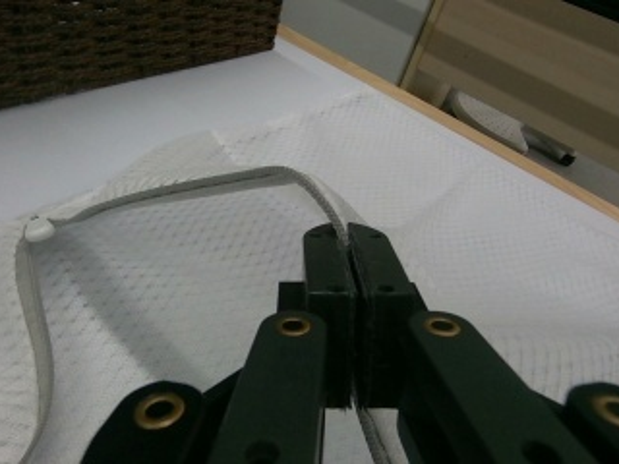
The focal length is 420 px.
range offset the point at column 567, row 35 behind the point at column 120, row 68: 32.5 in
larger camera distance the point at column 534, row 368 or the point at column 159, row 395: the point at column 534, row 368
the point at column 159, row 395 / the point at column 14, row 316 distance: 5.5 in
